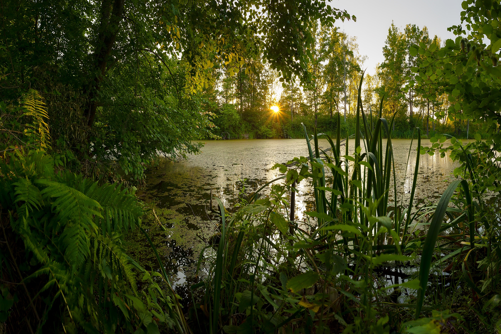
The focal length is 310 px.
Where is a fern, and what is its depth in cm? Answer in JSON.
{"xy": [38, 117], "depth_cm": 190.9}
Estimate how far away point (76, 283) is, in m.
1.37
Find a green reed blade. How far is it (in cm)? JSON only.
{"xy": [431, 244], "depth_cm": 139.2}
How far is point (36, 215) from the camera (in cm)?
135.5
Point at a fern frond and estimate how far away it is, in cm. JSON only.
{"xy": [70, 201], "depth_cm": 134.7}
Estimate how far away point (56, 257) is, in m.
1.37
